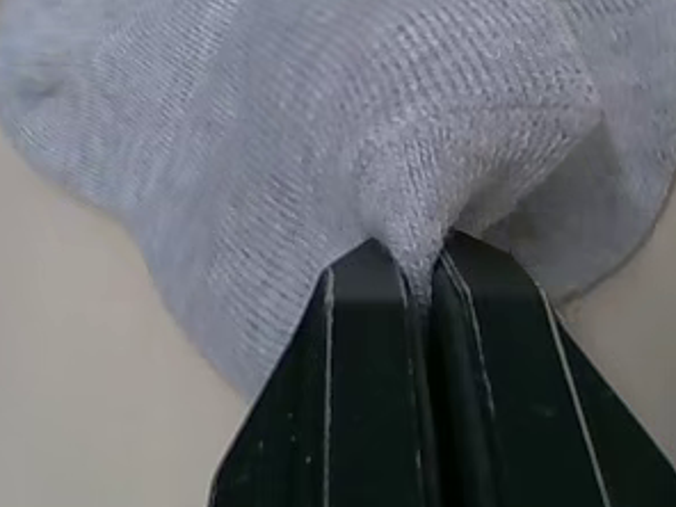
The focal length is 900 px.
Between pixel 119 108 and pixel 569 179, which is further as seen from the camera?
pixel 119 108

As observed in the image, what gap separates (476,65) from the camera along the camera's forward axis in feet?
0.31

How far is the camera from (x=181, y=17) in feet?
0.53

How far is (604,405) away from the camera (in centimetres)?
6.8

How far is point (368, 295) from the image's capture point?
3.05 inches

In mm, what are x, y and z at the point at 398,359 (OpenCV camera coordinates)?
(5, 8, 71)

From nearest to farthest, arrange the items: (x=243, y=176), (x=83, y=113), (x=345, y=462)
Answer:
1. (x=345, y=462)
2. (x=243, y=176)
3. (x=83, y=113)

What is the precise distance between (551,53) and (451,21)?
1.2 cm

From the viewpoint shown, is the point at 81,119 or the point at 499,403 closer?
the point at 499,403

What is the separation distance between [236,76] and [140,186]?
0.112ft

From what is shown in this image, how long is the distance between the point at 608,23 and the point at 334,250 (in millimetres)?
45

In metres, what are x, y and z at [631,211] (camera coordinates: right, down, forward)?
(0.036, -0.005, 0.108)

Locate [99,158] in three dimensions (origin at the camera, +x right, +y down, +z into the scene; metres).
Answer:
(-0.047, -0.019, 0.179)

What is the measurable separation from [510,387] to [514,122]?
3.7 centimetres

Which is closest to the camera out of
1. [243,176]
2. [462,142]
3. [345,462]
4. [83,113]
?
[345,462]

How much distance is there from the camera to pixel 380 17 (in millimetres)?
104

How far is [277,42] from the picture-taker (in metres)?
0.13

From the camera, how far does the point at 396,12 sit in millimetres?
102

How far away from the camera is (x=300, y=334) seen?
0.08 m

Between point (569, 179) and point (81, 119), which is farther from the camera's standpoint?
point (81, 119)

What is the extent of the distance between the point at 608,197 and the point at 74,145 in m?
0.12

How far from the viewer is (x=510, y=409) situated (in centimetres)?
6.7

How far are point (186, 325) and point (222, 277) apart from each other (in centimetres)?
1.3
